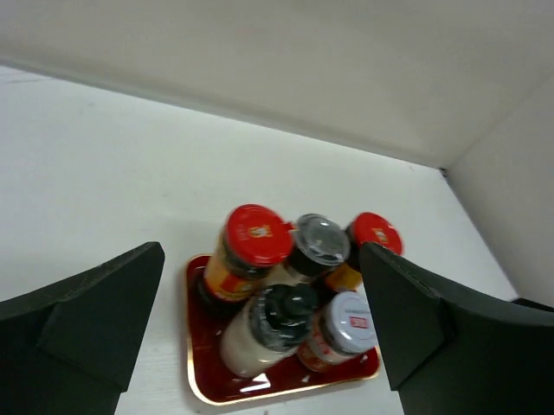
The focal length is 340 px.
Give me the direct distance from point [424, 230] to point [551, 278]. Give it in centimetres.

That's roughly 26.9 centimetres.

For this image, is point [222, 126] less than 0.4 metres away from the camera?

no

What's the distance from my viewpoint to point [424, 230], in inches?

Its depth is about 26.2 inches.

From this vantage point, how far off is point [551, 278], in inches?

I'd estimate 26.0 inches.

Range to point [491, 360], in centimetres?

Around 6.2 centimetres.

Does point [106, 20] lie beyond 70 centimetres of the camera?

no

